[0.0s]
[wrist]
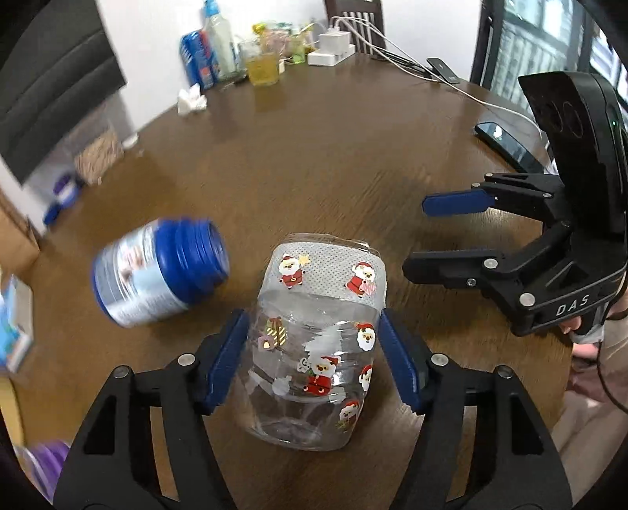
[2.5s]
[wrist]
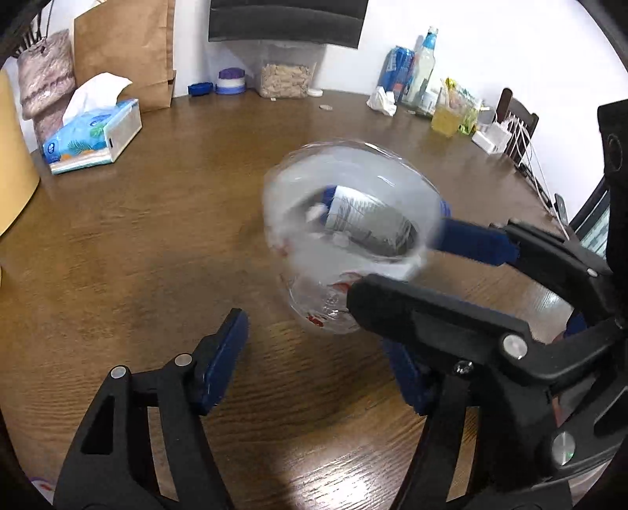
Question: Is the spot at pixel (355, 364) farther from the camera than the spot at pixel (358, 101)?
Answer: no

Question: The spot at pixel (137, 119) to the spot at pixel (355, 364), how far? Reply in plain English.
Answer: It's about 39.4cm.

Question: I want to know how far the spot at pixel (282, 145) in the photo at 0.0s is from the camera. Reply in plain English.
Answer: I'd estimate 26.9cm.

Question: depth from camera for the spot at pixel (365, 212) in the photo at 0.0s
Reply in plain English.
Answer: 20.5cm or so.

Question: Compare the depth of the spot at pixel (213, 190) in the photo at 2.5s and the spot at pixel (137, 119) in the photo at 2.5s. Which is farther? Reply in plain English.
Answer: The spot at pixel (137, 119) in the photo at 2.5s is further away.

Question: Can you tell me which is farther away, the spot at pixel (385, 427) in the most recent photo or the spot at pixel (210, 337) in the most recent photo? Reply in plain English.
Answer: The spot at pixel (385, 427) in the most recent photo is further.

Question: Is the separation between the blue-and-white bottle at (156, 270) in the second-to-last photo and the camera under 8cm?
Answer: no

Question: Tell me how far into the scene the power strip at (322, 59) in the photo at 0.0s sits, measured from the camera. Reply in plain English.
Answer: Roughly 44.7cm from the viewpoint.

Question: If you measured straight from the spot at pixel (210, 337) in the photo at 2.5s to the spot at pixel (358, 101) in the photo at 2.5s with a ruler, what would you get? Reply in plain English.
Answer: My estimate is 54.4cm.

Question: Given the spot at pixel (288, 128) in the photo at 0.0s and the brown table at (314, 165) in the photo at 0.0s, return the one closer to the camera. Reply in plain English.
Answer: That's the brown table at (314, 165) in the photo at 0.0s.

